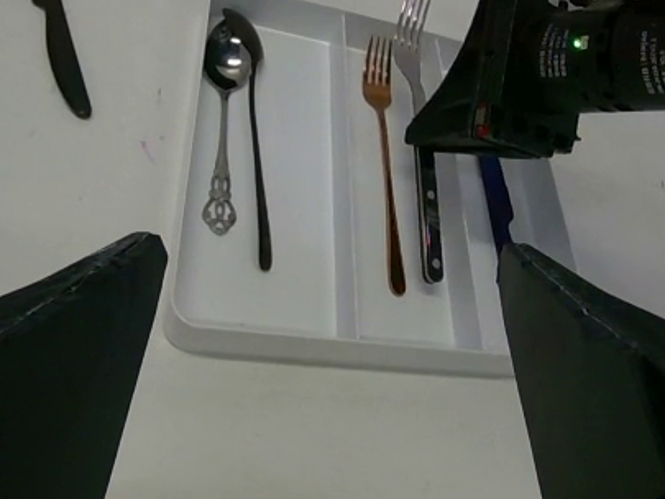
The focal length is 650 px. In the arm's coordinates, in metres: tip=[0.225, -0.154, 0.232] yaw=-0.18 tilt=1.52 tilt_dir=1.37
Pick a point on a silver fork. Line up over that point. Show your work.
Silver fork: pixel (427, 227)
Going straight down, the gripper lands at: (166, 463)
Error right in the image ≈ 0.141 m
Error up in the image ≈ 0.157 m
Image right, in the arm's axes = (cos(yaw), sin(yaw)) = (cos(-0.18), sin(-0.18)) = (0.984, -0.179)
Image up, in the arm's axes = (-sin(yaw), cos(yaw)) = (0.179, 0.984)
Move = error right · image right + error up · image up = 0.141 · (0.984, -0.179) + 0.157 · (0.179, 0.984) = (0.167, 0.129) m
Goal = tip + move = (0.225, -0.154) + (0.167, 0.129) = (0.392, -0.025) m
Distance to move = √(0.167² + 0.129²) = 0.211 m
Already lined up (within 0.02 m)? 0.211 ≥ 0.02, so no
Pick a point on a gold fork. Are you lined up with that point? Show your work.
Gold fork: pixel (376, 63)
Going straight down, the gripper lands at: (166, 463)
Error right in the image ≈ 0.108 m
Error up in the image ≈ 0.304 m
Image right, in the arm's axes = (cos(yaw), sin(yaw)) = (cos(-0.18), sin(-0.18)) = (0.984, -0.179)
Image up, in the arm's axes = (-sin(yaw), cos(yaw)) = (0.179, 0.984)
Move = error right · image right + error up · image up = 0.108 · (0.984, -0.179) + 0.304 · (0.179, 0.984) = (0.161, 0.280) m
Goal = tip + move = (0.225, -0.154) + (0.161, 0.280) = (0.386, 0.126) m
Distance to move = √(0.161² + 0.280²) = 0.323 m
Lined up (within 0.02 m)? 0.323 ≥ 0.02, so no
